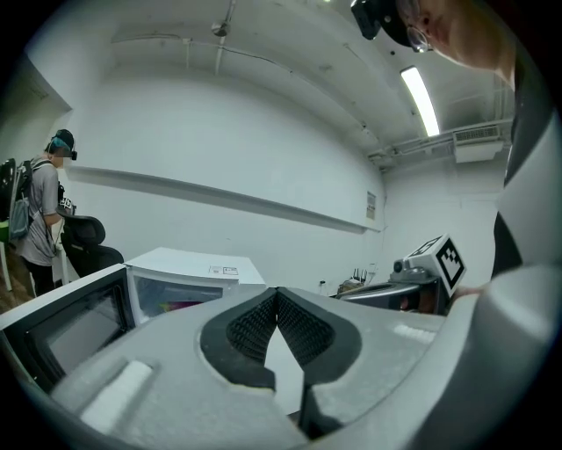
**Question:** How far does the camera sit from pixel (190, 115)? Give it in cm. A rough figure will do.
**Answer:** 104

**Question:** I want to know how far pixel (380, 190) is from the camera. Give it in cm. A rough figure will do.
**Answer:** 272

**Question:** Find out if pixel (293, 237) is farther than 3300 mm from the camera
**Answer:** no

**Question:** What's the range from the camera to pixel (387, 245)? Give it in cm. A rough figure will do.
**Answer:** 259

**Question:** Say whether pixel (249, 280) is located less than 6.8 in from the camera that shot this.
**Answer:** no

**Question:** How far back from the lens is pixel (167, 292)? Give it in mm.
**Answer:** 470

